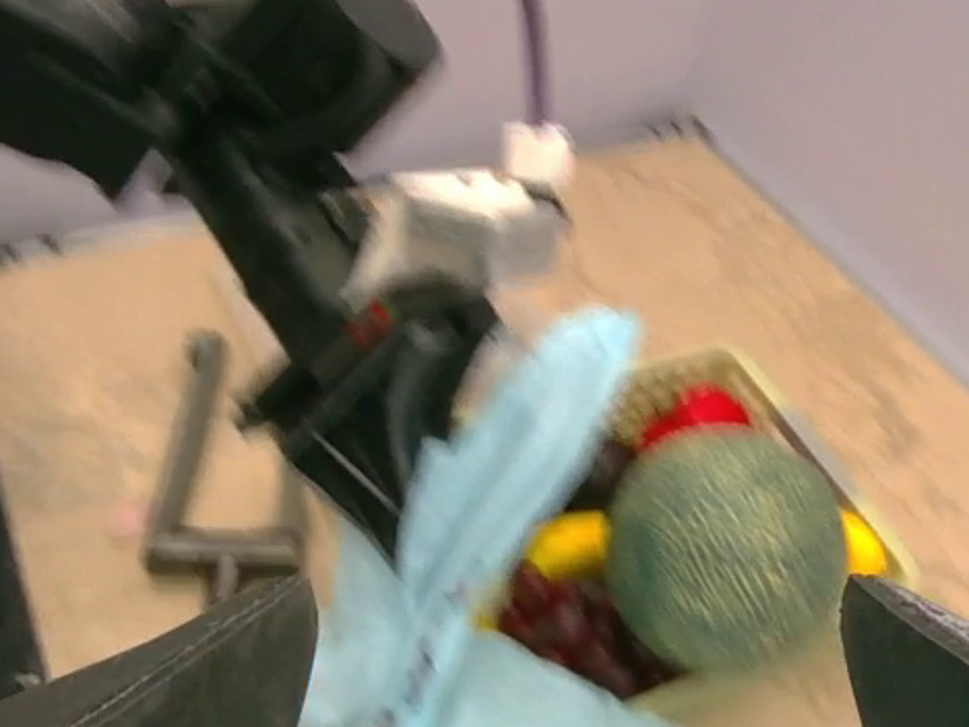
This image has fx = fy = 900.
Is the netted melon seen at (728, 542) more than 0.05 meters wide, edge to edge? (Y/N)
Y
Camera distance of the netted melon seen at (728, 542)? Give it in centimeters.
38.3 centimeters
